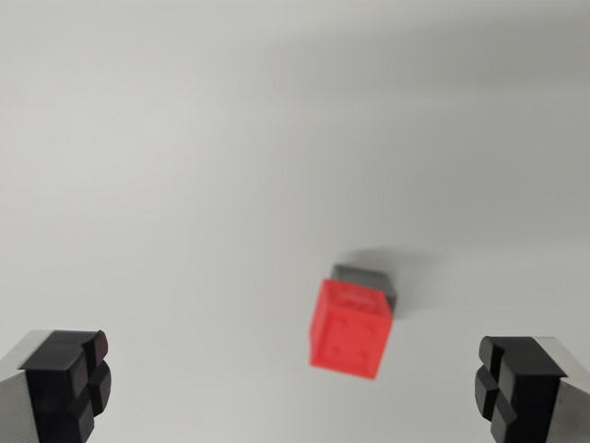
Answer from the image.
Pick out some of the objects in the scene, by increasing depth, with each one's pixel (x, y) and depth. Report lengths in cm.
1. red block: [351, 325], 36.3 cm
2. gray block: [359, 276], 44.9 cm

